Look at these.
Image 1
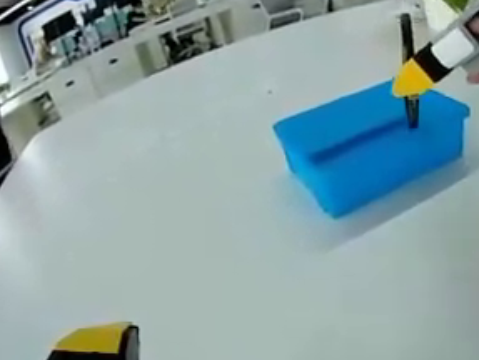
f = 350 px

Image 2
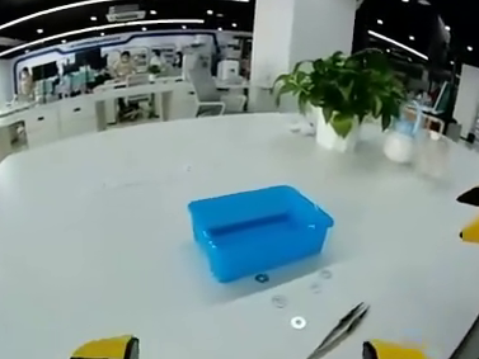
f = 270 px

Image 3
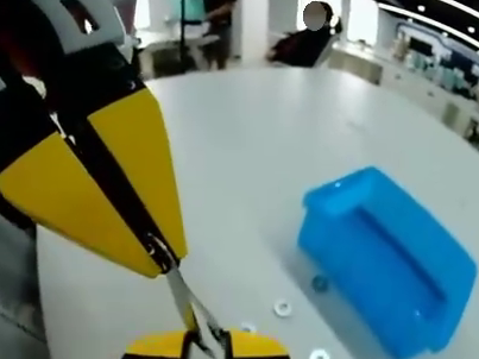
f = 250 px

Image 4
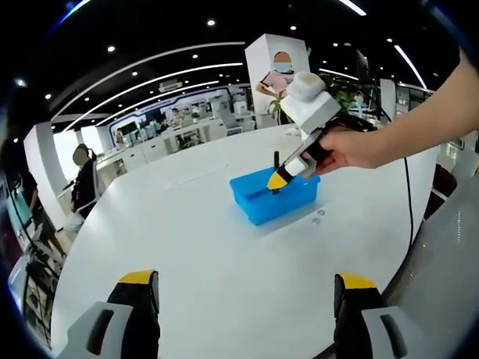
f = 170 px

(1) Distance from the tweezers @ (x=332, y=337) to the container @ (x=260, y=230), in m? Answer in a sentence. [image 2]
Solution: distance from the container @ (x=260, y=230) to the tweezers @ (x=332, y=337) is roughly 0.202 m
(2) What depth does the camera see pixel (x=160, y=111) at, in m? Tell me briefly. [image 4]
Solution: Pixel (x=160, y=111) is at a depth of 4.498 m.
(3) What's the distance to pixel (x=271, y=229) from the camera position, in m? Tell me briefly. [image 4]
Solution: Pixel (x=271, y=229) lies at roughly 0.289 m from the camera.
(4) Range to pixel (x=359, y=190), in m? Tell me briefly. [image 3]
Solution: By my estimate, pixel (x=359, y=190) is 0.257 m from the camera.
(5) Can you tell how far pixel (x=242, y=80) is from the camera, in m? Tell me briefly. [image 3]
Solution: Pixel (x=242, y=80) has a depth from the camera of 0.672 m.
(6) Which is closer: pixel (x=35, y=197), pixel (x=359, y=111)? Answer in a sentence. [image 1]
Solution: Of pixel (x=35, y=197) and pixel (x=359, y=111), the lower depth value goes to pixel (x=359, y=111).
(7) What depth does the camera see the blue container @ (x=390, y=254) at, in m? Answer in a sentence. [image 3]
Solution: The camera is separated from the blue container @ (x=390, y=254) by 0.222 m.
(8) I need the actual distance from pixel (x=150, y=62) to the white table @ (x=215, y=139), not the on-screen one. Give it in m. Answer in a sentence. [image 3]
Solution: Measured in 3D, the distance from pixel (x=150, y=62) to the white table @ (x=215, y=139) is 2.607 m.
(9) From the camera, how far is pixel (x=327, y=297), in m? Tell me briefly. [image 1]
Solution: By my estimate, pixel (x=327, y=297) is 0.239 m from the camera.
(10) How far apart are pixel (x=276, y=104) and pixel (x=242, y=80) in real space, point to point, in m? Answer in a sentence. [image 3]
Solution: The segment joining pixel (x=276, y=104) and pixel (x=242, y=80) has a length of 0.196 m.
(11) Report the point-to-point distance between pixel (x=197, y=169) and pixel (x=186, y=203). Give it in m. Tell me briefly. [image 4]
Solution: The straight-line distance between pixel (x=197, y=169) and pixel (x=186, y=203) is 0.247 m.
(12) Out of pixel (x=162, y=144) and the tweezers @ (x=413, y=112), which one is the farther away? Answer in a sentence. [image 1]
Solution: Of pixel (x=162, y=144) and the tweezers @ (x=413, y=112), the camera is farther from pixel (x=162, y=144).
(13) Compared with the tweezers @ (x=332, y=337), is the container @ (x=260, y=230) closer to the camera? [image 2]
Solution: no
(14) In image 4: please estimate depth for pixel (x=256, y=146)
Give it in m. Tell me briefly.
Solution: The camera depth at pixel (x=256, y=146) is 0.792 m.
